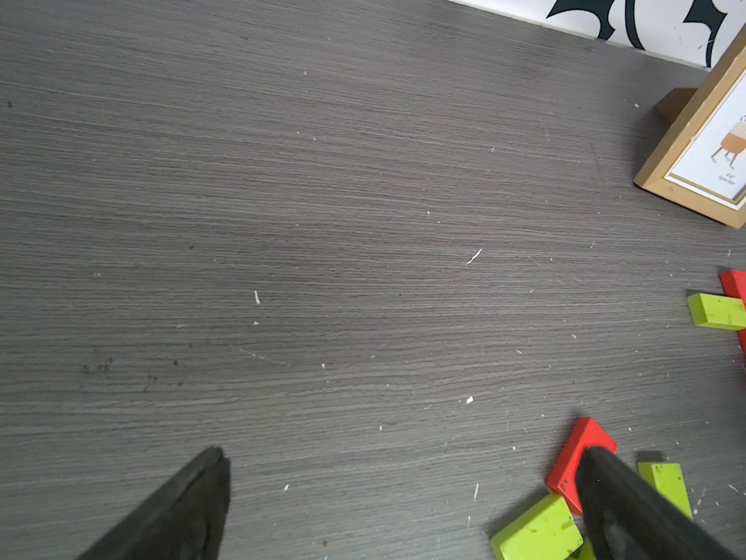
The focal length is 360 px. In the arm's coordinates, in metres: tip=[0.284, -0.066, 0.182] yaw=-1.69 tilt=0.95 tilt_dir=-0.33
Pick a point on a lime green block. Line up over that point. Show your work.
Lime green block: pixel (541, 538)
Going straight down, the gripper lands at: (328, 459)
Error right in the picture: about 0.145 m
Error up in the picture: about -0.046 m
Picture right, in the arm's axes = (cos(yaw), sin(yaw)) = (cos(-1.69), sin(-1.69)) = (-0.119, -0.993)
Picture up, in the arm's axes = (-sin(yaw), cos(yaw)) = (0.993, -0.119)
Move = error right * picture right + error up * picture up = 0.145 * (-0.119, -0.993) + (-0.046) * (0.993, -0.119) = (-0.063, -0.139) m
Goal = tip + move = (0.284, -0.066) + (-0.063, -0.139) = (0.221, -0.205) m
Distance to move = sqrt((-0.063)^2 + (-0.139)^2) = 0.153 m
Lined up before moving (within 0.02 m)? 0.153 >= 0.02, so no
